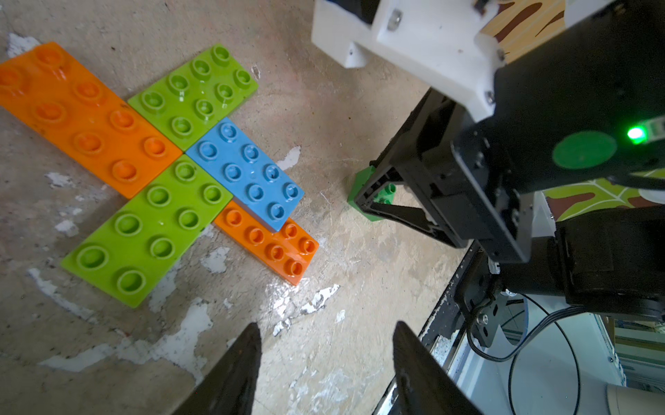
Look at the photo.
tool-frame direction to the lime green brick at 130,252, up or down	up
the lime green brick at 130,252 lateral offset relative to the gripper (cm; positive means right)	-8.7
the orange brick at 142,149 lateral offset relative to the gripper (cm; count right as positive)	-9.0
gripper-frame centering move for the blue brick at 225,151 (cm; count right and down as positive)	-6.0, -5.3
